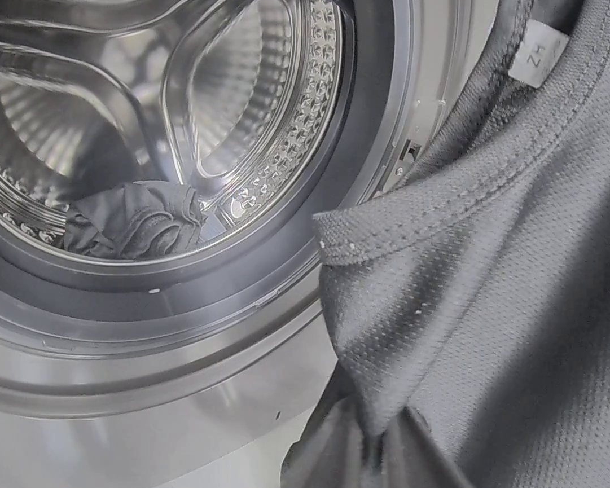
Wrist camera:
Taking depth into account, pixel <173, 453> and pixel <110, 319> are twenty-two centimetres apart.
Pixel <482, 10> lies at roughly eighteen centimetres from the camera.
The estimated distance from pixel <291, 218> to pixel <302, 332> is twelve centimetres.
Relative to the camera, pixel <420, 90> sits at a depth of twenty-two centimetres.
